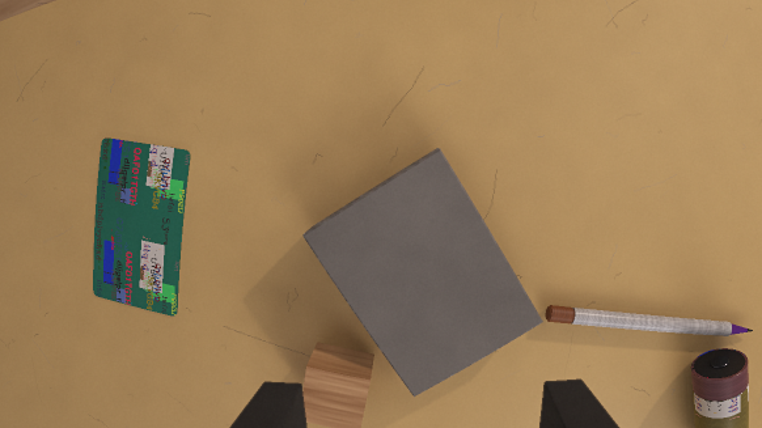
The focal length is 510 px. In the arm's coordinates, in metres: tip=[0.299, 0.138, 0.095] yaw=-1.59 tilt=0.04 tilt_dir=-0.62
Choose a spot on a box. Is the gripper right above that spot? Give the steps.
Box: at (423, 274)
Going straight down, the gripper lands at: (415, 286)
Offset right in the image ≈ 0.004 m
Offset up in the image ≈ 0.006 m
Image right, in the arm's axes = (cos(yaw), sin(yaw)) = (cos(-1.59), sin(-1.59)) = (-0.019, -1.000)
Image up, in the arm's axes = (-sin(yaw), cos(yaw)) = (1.000, -0.019)
Move = offset right · image right + offset up · image up = 0.004 · (-0.019, -1.000) + 0.006 · (1.000, -0.019) = (0.006, -0.004) m
Target = tip + move = (0.299, 0.138) + (0.006, -0.004) = (0.305, 0.134) m
Length of the move = √(0.006² + (-0.004)²) = 0.007 m
Lined up (within 0.02 m)? 0.007 < 0.02, so yes
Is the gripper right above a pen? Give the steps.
Pen: at (640, 321)
Going straight down, the gripper lands at: (415, 286)
Offset right in the image ≈ 0.115 m
Offset up in the image ≈ -0.026 m
Image right, in the arm's axes = (cos(yaw), sin(yaw)) = (cos(-1.59), sin(-1.59)) = (-0.019, -1.000)
Image up, in the arm's axes = (-sin(yaw), cos(yaw)) = (1.000, -0.019)
Move = offset right · image right + offset up · image up = 0.115 · (-0.019, -1.000) + (-0.026) · (1.000, -0.019) = (-0.028, -0.115) m
Target = tip + move = (0.299, 0.138) + (-0.028, -0.115) = (0.271, 0.023) m
Length of the move = √((-0.028)² + (-0.115)²) = 0.118 m
Lined up (within 0.02 m)? 0.118 ≥ 0.02, so no
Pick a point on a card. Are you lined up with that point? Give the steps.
Card: at (139, 224)
Going straight down, the gripper lands at: (415, 286)
Offset right in the image ≈ -0.140 m
Offset up in the image ≈ 0.025 m
Image right, in the arm's axes = (cos(yaw), sin(yaw)) = (cos(-1.59), sin(-1.59)) = (-0.019, -1.000)
Image up, in the arm's axes = (-sin(yaw), cos(yaw)) = (1.000, -0.019)
Move = offset right · image right + offset up · image up = -0.140 · (-0.019, -1.000) + 0.025 · (1.000, -0.019) = (0.028, 0.140) m
Target = tip + move = (0.299, 0.138) + (0.028, 0.140) = (0.327, 0.278) m
Length of the move = √(0.028² + 0.140²) = 0.143 m
Lined up (within 0.02 m)? 0.143 ≥ 0.02, so no
